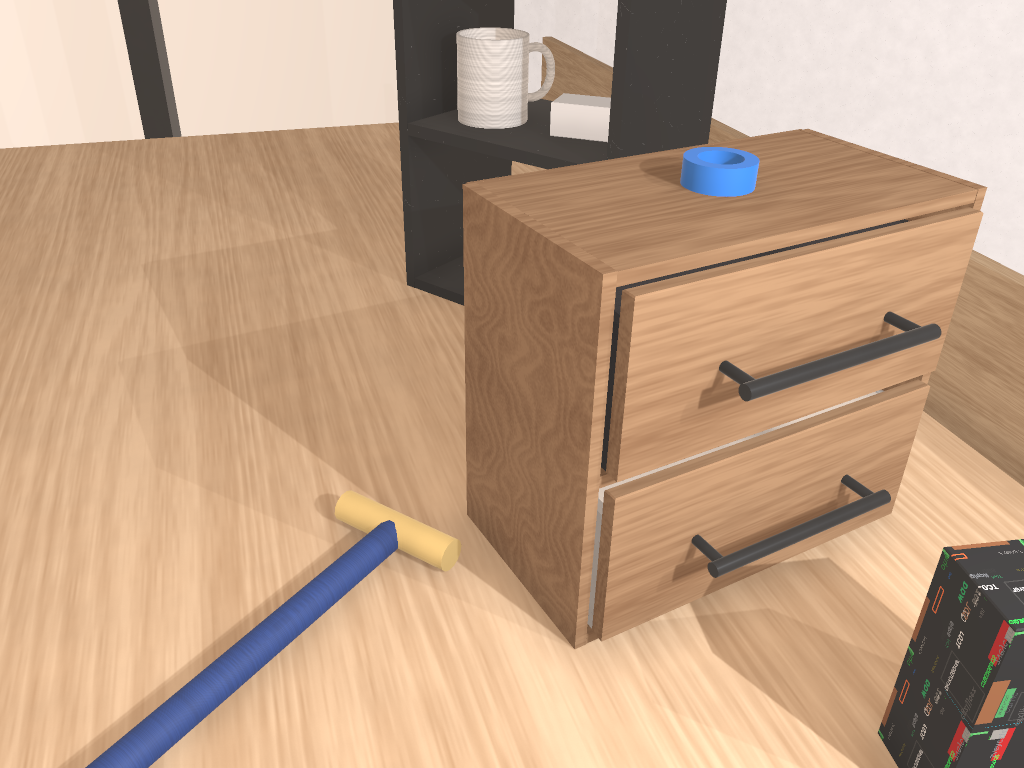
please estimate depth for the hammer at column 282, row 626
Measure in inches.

approximately 24.0 inches

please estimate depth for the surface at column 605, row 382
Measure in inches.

approximately 20.3 inches

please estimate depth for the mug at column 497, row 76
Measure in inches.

approximately 38.9 inches

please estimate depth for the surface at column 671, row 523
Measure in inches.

approximately 23.4 inches

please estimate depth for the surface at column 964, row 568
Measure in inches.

approximately 18.6 inches

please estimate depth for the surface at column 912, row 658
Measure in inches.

approximately 20.6 inches

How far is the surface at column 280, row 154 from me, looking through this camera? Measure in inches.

approximately 64.1 inches

